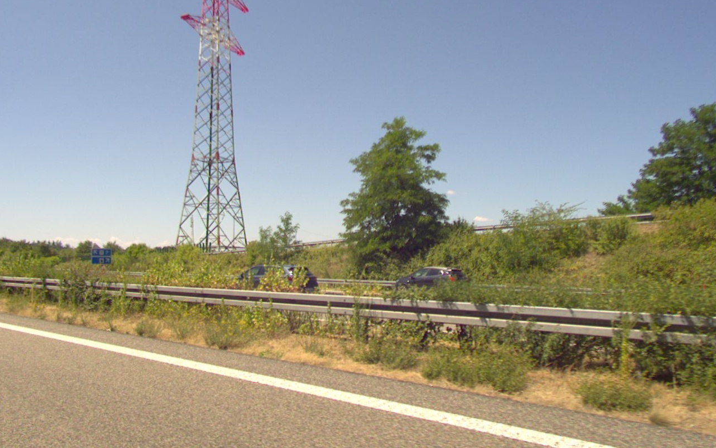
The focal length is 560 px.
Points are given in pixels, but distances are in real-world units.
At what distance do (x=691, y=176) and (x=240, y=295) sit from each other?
40.3 meters

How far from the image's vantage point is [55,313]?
583 inches

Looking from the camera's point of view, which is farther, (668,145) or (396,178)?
(668,145)

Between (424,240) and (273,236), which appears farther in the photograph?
(273,236)

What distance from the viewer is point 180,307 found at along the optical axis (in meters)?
11.3

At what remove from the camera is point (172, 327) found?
1085cm

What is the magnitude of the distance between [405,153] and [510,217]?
407 inches

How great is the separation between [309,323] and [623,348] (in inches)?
189

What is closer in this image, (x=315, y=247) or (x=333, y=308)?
(x=333, y=308)

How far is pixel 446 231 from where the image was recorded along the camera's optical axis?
39.6m

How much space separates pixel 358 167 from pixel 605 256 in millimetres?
17980

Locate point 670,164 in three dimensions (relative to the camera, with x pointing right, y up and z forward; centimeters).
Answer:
(2224, 413, 4261)

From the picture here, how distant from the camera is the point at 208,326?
10256mm

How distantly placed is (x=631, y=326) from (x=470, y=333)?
189cm

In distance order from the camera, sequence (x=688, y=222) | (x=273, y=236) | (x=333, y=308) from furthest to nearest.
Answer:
1. (x=273, y=236)
2. (x=688, y=222)
3. (x=333, y=308)

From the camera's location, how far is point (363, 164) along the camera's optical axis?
40503 millimetres

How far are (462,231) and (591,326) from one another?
3367cm

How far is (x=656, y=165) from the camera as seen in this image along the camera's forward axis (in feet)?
143

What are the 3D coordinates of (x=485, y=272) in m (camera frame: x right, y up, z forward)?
(7.81, -2.92, 35.40)

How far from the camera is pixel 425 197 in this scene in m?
39.9

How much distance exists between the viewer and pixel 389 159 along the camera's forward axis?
4031 cm

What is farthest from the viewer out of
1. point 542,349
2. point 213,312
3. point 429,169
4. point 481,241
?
point 429,169

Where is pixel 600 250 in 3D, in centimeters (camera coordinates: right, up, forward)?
(1428, -158, 3463)
